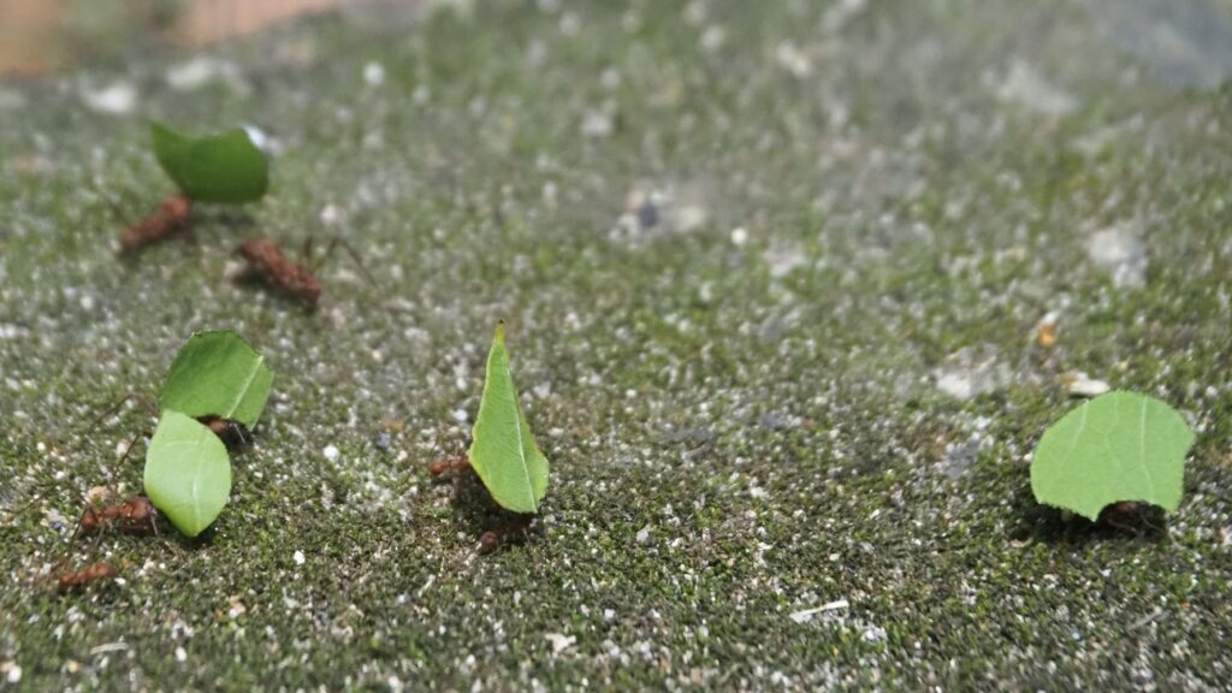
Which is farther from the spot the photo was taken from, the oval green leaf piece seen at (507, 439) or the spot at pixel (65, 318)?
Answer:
The spot at pixel (65, 318).
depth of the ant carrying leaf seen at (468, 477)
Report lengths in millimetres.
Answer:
142 mm.
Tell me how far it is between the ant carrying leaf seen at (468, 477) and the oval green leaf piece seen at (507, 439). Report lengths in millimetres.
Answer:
11 mm.
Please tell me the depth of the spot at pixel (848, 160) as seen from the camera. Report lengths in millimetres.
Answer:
181 mm.
